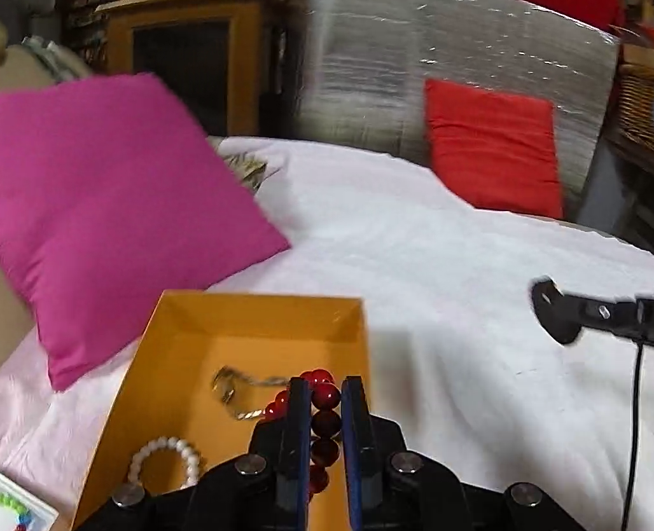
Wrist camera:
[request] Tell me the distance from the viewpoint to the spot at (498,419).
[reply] 32.4 cm
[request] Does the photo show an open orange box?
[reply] Yep
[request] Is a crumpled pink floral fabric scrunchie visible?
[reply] Nope
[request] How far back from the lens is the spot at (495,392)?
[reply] 35.6 cm
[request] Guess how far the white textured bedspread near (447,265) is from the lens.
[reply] 57.1 cm
